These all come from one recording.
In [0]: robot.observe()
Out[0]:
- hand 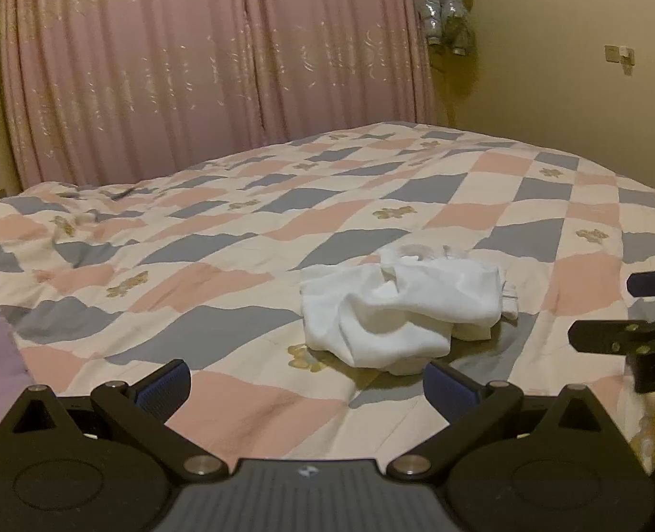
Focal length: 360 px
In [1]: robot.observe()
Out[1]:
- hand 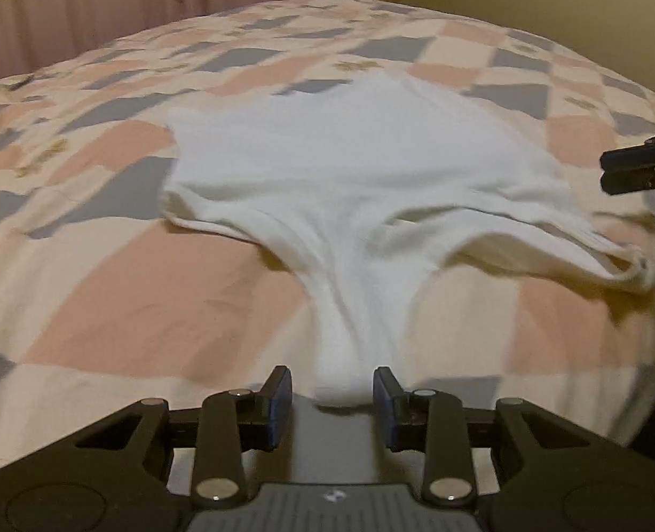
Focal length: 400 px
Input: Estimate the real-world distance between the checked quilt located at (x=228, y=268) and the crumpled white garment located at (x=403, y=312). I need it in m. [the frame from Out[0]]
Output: 0.313
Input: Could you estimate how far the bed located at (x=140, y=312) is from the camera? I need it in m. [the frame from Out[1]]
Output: 0.195
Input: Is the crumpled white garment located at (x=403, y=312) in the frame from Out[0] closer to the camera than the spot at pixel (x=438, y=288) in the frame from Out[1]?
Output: no
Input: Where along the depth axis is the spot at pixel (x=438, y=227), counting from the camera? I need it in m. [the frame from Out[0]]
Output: 0.576
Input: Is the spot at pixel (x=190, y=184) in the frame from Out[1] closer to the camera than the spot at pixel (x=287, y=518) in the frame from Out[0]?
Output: no
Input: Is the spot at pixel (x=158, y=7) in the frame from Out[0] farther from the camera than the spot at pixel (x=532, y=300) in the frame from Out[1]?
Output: yes
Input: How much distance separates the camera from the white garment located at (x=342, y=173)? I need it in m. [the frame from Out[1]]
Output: 0.287
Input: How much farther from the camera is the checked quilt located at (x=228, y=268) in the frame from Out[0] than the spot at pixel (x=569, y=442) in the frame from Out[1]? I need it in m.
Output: 0.453
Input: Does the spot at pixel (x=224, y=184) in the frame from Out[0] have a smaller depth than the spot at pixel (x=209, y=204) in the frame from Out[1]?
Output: no
